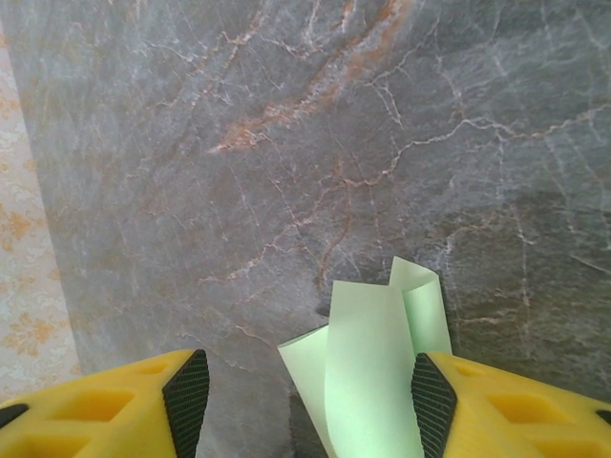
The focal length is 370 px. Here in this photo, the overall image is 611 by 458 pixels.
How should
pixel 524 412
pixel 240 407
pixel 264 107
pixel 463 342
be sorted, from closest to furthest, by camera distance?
1. pixel 524 412
2. pixel 463 342
3. pixel 264 107
4. pixel 240 407

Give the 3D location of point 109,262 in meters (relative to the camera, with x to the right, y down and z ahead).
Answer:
(-0.153, 0.028, 0.284)

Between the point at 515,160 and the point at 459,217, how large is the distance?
0.017m

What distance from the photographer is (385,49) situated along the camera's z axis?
9.2 centimetres

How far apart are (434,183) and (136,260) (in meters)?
0.212

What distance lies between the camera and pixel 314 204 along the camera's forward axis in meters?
0.120

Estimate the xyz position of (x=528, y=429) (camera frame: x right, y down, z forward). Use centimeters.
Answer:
(3.5, 3.2, 5.8)

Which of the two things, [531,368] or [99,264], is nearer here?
[531,368]

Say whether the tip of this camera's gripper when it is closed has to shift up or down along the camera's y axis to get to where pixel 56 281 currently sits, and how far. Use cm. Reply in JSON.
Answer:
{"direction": "down", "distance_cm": 3.7}

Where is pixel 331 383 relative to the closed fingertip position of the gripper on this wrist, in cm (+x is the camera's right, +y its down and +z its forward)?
(0.6, 0.8, 0.9)

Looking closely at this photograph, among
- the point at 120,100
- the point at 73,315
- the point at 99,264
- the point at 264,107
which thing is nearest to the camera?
the point at 264,107

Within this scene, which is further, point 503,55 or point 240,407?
point 240,407

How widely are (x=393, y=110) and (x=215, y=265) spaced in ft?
0.368

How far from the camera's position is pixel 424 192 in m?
0.093

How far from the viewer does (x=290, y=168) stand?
4.89 inches

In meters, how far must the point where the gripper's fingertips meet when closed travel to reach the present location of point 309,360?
0.044

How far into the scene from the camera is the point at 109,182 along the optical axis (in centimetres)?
24.8

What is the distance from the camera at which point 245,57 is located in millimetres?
129

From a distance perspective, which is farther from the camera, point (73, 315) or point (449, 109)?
point (73, 315)

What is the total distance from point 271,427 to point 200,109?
14.3cm

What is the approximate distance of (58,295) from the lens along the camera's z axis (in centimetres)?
48.1

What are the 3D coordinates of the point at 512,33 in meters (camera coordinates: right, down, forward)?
(0.040, -0.038, 0.073)

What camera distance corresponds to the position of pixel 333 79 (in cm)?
10.5

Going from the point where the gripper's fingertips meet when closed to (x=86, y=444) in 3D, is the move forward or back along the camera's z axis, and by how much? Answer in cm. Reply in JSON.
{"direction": "back", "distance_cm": 3.6}

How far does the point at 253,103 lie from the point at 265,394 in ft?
0.404

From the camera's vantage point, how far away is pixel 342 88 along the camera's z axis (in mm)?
103

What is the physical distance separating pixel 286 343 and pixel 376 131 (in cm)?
8.9
